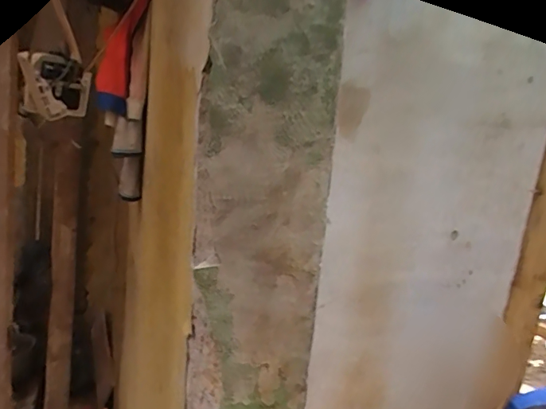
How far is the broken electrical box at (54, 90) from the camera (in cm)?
63.7
